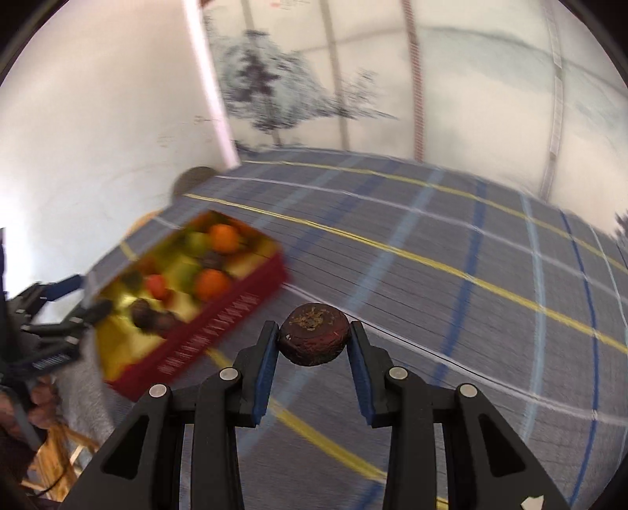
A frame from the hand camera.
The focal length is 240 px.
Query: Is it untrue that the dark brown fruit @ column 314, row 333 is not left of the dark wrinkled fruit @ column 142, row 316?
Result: No.
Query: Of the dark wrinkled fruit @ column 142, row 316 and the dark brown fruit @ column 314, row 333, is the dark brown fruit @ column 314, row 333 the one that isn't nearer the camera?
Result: No.
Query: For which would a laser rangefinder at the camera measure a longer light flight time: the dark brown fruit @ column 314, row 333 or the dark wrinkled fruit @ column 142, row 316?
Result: The dark wrinkled fruit.
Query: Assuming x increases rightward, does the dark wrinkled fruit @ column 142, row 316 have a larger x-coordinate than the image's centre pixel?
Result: No.
